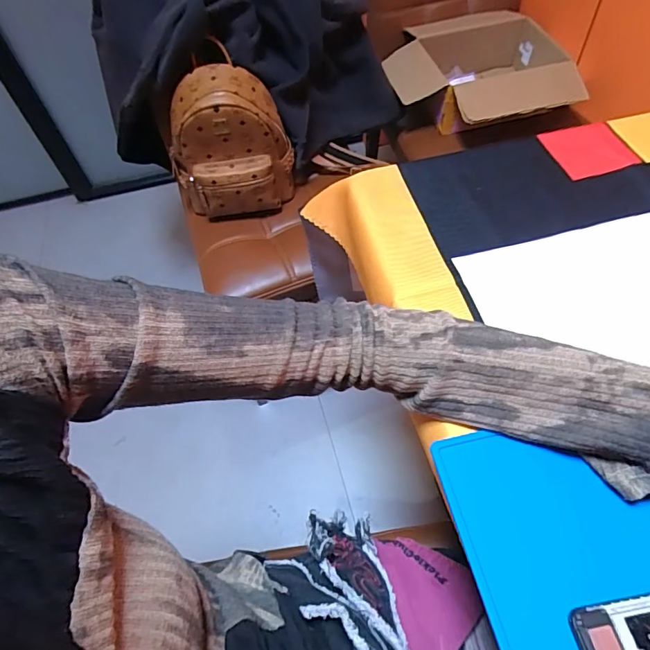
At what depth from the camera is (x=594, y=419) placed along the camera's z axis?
0.306m

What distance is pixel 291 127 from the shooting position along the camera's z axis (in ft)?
2.982

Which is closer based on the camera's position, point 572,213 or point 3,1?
point 572,213

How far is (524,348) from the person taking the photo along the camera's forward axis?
317 millimetres

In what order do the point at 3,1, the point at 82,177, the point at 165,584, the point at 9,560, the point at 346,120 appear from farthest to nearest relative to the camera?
the point at 82,177 → the point at 3,1 → the point at 346,120 → the point at 165,584 → the point at 9,560

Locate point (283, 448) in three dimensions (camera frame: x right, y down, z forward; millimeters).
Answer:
(-104, 306, 1131)

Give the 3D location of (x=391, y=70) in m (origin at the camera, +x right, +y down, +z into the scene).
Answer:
(0.163, -0.620, 1.113)

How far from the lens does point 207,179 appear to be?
0.856 m

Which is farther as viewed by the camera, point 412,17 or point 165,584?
point 412,17

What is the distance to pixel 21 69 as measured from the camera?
1.417m

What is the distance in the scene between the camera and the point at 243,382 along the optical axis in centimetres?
30.3

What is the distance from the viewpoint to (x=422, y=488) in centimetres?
106.1

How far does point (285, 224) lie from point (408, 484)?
0.657m

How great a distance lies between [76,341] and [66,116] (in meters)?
1.634

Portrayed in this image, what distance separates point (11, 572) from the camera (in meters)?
0.194

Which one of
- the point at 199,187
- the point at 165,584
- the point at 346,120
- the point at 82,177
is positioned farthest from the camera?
the point at 82,177

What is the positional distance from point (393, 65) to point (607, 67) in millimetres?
538

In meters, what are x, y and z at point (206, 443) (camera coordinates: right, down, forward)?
(-0.292, 0.290, 1.123)

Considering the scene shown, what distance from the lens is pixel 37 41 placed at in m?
1.331

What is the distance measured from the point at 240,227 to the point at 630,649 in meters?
0.884

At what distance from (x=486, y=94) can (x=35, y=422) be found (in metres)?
1.067

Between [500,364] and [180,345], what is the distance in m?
0.214

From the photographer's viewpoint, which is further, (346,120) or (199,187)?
(346,120)
